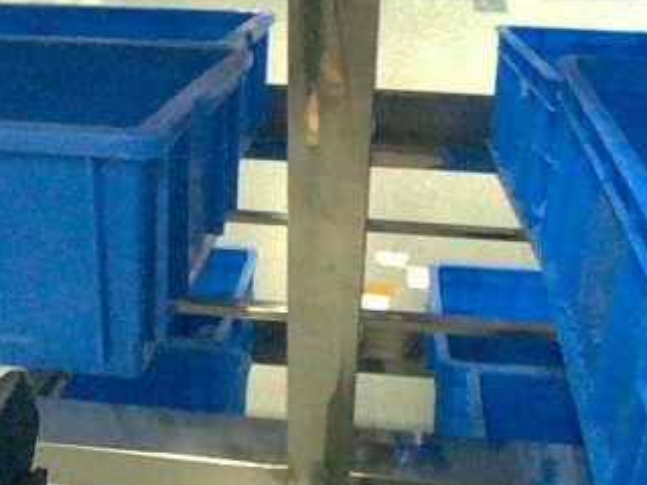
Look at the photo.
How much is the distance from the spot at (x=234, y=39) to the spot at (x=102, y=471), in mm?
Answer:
~485 mm.
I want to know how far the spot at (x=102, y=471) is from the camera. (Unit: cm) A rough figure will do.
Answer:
~51 cm.
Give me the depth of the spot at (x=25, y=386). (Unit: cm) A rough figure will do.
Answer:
~10 cm.
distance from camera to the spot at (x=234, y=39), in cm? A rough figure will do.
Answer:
~84 cm.
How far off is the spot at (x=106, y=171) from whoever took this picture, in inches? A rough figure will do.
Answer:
~19 in.
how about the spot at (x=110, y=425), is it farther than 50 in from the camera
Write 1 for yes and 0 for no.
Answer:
0
